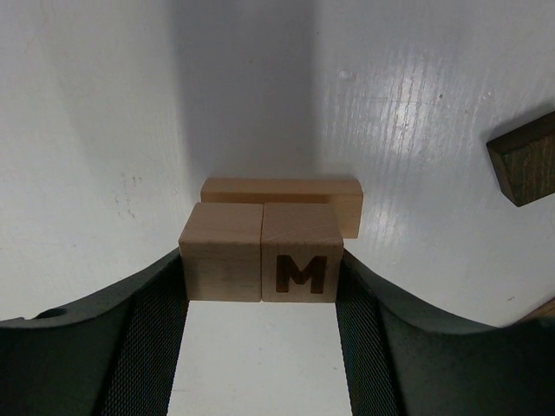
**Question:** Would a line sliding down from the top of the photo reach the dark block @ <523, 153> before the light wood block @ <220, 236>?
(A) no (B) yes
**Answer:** (B)

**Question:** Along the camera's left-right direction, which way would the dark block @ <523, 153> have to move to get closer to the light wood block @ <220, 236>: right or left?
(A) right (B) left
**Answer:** (B)

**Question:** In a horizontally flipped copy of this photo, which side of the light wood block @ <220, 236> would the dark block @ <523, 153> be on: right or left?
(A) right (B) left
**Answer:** (B)

